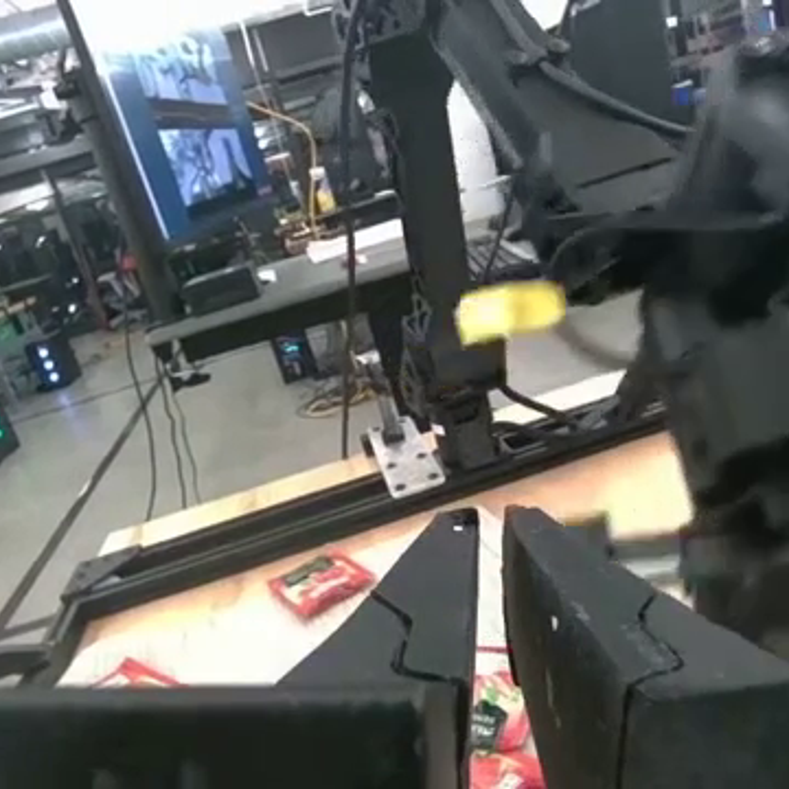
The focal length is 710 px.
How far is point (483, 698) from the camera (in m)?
0.386
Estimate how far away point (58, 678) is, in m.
0.517
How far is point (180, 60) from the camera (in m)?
1.189
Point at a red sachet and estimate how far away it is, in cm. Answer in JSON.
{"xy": [327, 579], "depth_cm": 54.8}
